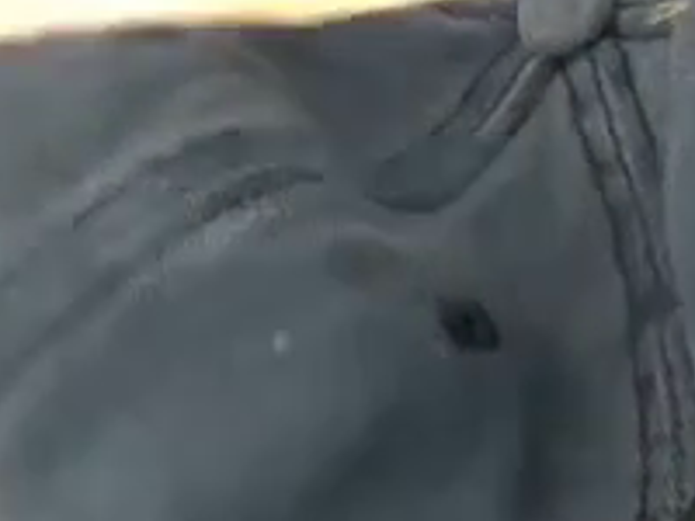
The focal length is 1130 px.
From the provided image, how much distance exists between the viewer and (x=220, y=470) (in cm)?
14.8

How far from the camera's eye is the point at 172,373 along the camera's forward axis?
155mm

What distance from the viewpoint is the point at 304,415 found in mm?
146

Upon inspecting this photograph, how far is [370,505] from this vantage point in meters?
0.143

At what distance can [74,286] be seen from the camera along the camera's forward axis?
0.165 m

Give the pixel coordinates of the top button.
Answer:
(557,12)
